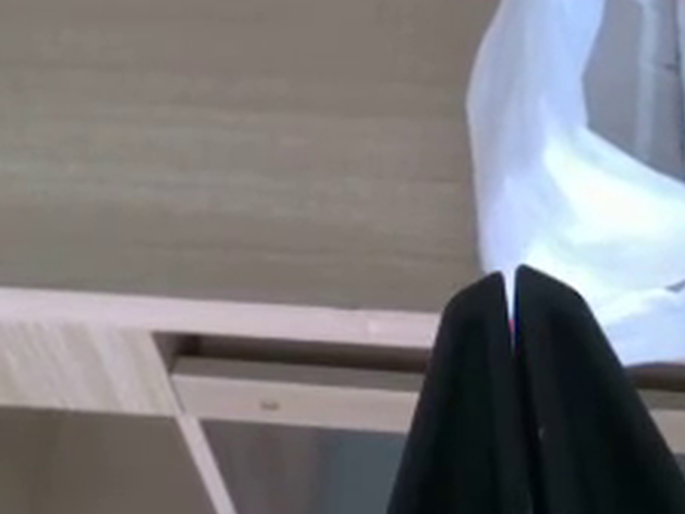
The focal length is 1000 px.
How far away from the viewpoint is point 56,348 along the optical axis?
22.87 inches

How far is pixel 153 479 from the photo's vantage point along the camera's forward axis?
3.673 ft

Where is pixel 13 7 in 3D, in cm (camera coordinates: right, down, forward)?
(-20.5, -15.5, 65.6)

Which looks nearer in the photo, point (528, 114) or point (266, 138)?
point (528, 114)

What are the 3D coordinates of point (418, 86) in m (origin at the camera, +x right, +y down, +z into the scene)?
(0.046, -0.099, 0.593)

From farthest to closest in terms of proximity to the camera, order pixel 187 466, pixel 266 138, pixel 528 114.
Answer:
pixel 187 466 > pixel 266 138 > pixel 528 114

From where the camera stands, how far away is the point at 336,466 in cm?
125.8

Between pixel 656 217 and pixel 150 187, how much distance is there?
27.7 centimetres

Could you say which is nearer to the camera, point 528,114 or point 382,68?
point 528,114

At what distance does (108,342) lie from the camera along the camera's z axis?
1.865ft

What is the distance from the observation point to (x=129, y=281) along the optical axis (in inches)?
20.12

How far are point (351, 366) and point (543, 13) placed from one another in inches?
10.11

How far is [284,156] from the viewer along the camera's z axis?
0.56 m

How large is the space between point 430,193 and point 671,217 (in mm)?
165

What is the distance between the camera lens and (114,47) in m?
0.63

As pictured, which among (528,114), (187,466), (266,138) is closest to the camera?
(528,114)

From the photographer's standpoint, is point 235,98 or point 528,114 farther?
point 235,98

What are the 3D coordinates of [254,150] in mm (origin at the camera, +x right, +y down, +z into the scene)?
(-48, -58, 565)

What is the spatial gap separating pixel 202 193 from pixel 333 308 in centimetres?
10.5

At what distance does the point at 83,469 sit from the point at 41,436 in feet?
0.21

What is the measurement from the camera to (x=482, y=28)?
24.65 inches

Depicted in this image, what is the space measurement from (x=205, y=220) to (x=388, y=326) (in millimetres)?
114

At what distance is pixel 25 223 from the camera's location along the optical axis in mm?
539
